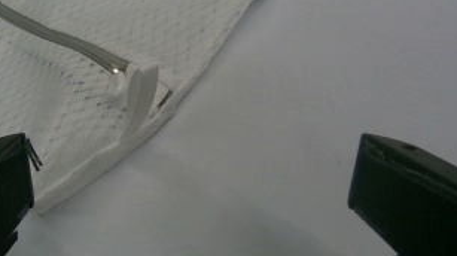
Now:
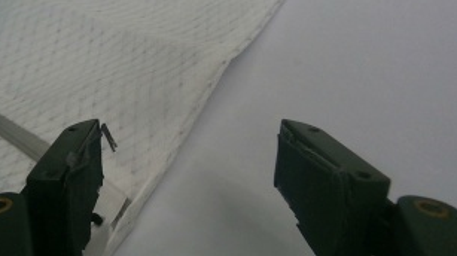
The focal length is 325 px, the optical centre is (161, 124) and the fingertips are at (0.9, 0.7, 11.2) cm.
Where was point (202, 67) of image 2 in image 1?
[232, 0]
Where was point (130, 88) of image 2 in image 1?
[173, 13]
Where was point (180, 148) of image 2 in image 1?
[213, 58]
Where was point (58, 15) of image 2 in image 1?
out of view
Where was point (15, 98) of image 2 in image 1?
[76, 23]
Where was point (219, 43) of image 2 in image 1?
out of view
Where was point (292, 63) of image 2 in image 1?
[308, 4]
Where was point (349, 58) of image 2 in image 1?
[358, 2]
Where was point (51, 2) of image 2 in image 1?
out of view
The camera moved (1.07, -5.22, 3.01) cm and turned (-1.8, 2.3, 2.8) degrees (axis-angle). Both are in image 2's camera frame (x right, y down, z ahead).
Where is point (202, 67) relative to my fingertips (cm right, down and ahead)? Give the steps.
Match in image 1: (232, 0)
Lens distortion: small
Without the rotation = (232, 0) rotated by (1.8, -2.3, -2.8) degrees = (213, -14)
Disparity in y = -14 − 67 = -81 px
Pixels from centre = -14 − 124 = -138 px
Depth = (focal length × move down − pixels from centre × move ahead) / disparity = (325 × (-5.22) − (-138) × 3.01) / (-81) = (-1696.5 − (-415.38)) / (-81) = -1281.12 / (-81) = 15.8 cm
Right of the camera = (x − centre x) × depth / focal length = (202 − 161) × 15.8 / 325 = 2.0 cm
Down from the camera = (y − centre y) × depth / focal length = (67 − 124) × 15.8 / 325 = -2.8 cm
From the fingertips = (right, down, depth) − fingertips = (2.0, -2.8, 15.8) − (0.9, 0.7, 11.2) = (1.1, -3.5, 4.6) cm
Between the fingers? no
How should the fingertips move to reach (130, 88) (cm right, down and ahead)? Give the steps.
Match in image 1: (173, 13)
Lens distortion: small
Without the rotation = (173, 13) rotated by (1.8, -2.3, -2.8) degrees = (154, 1)
Disparity in y = 1 − 88 = -87 px
Pixels from centre = 1 − 124 = -123 px
Depth = (focal length × move down − pixels from centre × move ahead) / disparity = (325 × (-5.22) − (-123) × 3.01) / (-87) = (-1696.5 − (-370.23)) / (-87) = -1326.27 / (-87) = 15.2 cm
Right of the camera = (x − centre x) × depth / focal length = (130 − 161) × 15.2 / 325 = -1.4 cm
Down from the camera = (y − centre y) × depth / focal length = (88 − 124) × 15.2 / 325 = -1.7 cm
From the fingertips = (right, down, depth) − fingertips = (-1.4, -1.7, 15.2) − (0.9, 0.7, 11.2) = (-2.3, -2.4, 4.0) cm
Between the fingers? no
